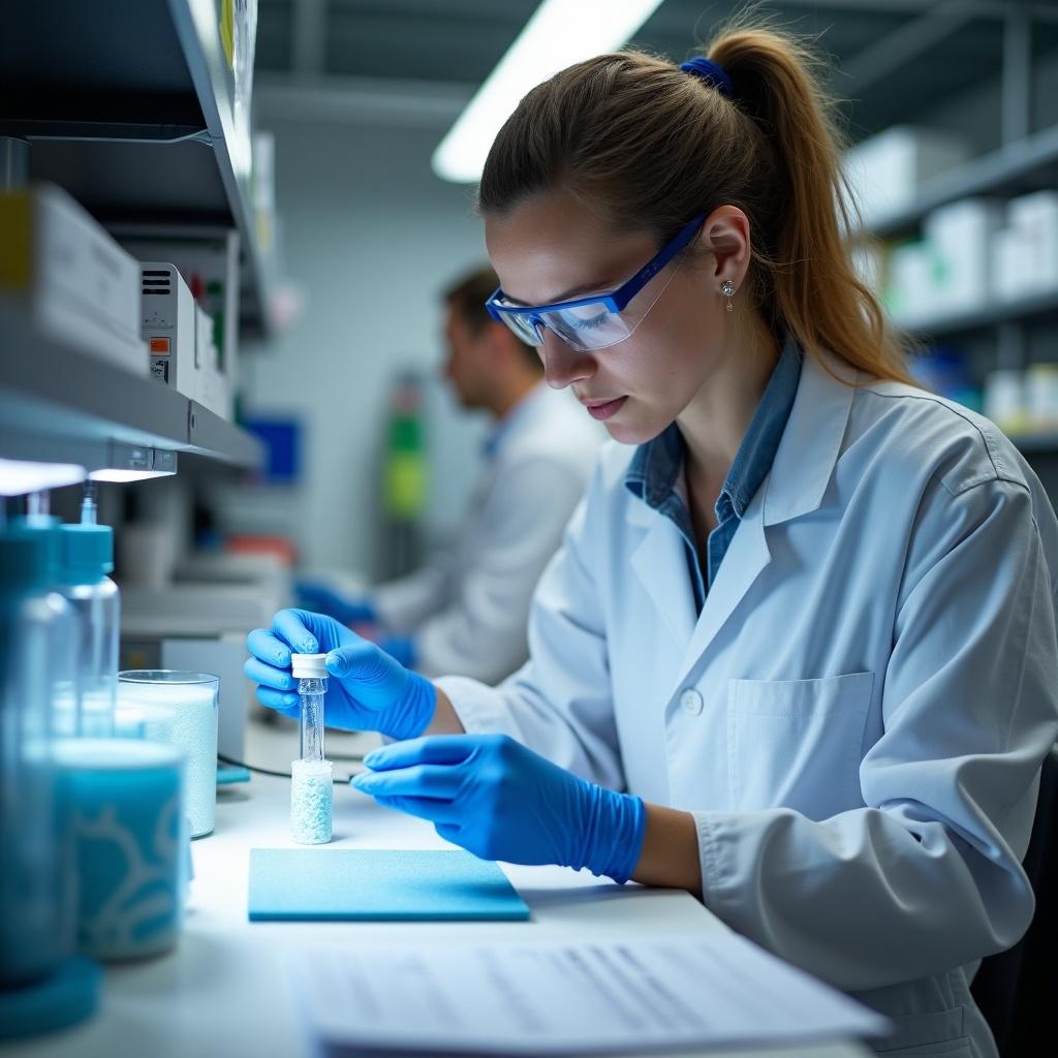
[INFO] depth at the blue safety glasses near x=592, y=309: 119.8 centimetres.
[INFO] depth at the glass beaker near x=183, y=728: 115.5 centimetres.
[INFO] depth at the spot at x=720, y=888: 106.6 centimetres.
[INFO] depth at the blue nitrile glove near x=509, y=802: 105.8 centimetres.
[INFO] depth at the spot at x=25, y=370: 81.2 centimetres.
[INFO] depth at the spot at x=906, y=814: 110.2 centimetres.
